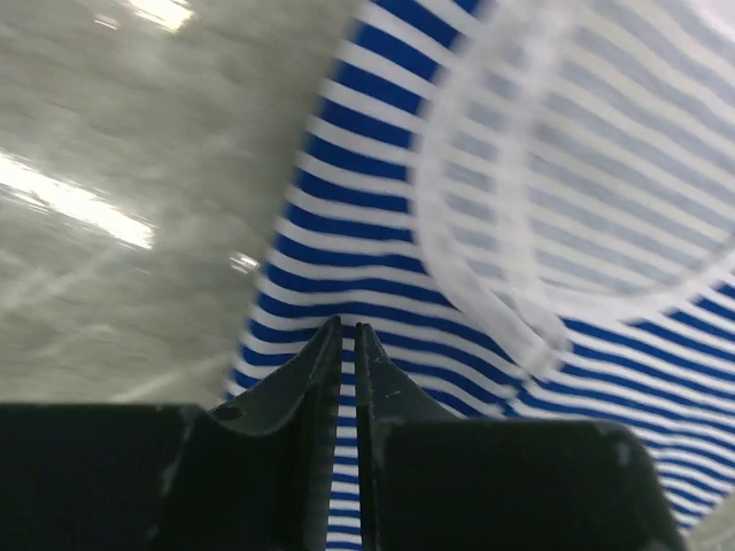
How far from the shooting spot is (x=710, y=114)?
161mm

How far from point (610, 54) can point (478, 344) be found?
0.11 m

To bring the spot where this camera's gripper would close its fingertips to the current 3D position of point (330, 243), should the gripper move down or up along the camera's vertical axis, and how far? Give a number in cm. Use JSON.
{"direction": "up", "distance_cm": 2.9}

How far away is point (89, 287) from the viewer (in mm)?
133

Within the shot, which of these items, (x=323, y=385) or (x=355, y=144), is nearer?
(x=323, y=385)

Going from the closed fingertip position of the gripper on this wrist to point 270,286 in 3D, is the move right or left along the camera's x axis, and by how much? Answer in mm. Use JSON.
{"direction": "left", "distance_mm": 25}

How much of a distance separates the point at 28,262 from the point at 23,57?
54 millimetres

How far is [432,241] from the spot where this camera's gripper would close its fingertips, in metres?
0.04

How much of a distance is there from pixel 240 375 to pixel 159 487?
0.413ft

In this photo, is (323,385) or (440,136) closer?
(323,385)

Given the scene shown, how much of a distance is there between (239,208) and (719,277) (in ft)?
0.67

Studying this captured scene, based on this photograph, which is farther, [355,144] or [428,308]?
[428,308]

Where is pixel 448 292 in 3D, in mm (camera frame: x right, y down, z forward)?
(30, 5, 165)

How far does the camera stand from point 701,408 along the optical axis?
0.765 feet

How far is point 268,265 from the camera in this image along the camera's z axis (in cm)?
14.4

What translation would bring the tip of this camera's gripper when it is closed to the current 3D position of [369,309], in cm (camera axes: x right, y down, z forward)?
(0.7, -0.7, 1.0)

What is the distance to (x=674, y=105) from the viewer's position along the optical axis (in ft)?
0.51

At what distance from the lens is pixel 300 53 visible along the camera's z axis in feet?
0.40

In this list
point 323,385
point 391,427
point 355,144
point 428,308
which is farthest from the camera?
point 428,308

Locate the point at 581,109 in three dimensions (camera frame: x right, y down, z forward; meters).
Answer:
(0.072, -0.056, 0.148)

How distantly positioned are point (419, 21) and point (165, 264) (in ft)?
0.34

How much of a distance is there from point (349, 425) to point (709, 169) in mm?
171

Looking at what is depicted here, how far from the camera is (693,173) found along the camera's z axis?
0.558 feet

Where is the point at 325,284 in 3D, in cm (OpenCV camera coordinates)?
(-1.3, 0.2, 15.0)

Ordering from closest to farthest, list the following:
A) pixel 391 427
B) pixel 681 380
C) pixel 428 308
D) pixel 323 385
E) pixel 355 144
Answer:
1. pixel 391 427
2. pixel 323 385
3. pixel 355 144
4. pixel 428 308
5. pixel 681 380

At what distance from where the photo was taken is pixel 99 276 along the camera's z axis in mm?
132

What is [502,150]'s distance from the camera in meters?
0.15
